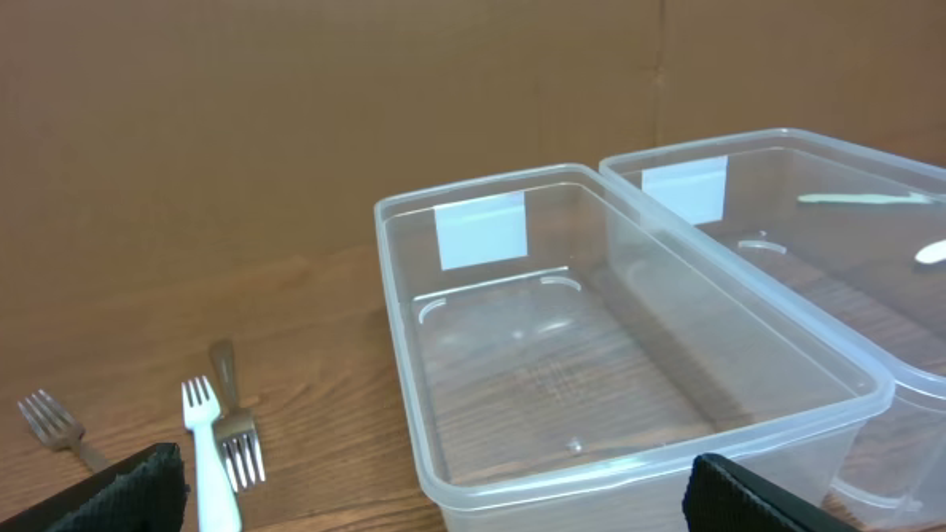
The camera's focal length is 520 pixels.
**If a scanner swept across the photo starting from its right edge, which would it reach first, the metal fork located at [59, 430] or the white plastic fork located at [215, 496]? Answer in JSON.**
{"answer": "the white plastic fork"}

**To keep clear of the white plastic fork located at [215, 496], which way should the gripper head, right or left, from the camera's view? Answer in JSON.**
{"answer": "right"}

